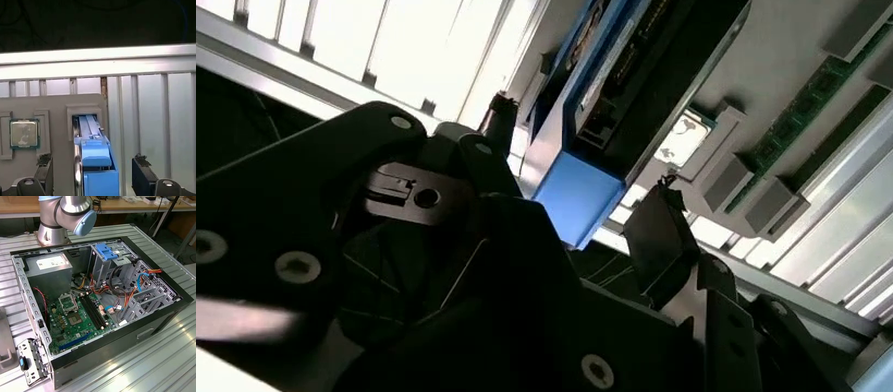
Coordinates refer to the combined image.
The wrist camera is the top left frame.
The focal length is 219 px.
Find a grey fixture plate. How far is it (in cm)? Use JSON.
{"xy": [63, 103], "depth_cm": 27.4}
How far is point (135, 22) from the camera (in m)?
1.083
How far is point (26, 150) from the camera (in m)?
0.272
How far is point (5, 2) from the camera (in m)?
1.090
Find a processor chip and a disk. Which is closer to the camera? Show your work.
Processor chip: pixel (24, 133), depth ~ 26.2 cm
Disk: pixel (95, 170), depth ~ 12.8 cm
Depths: 12.8 < 26.2
Closer to the camera: disk
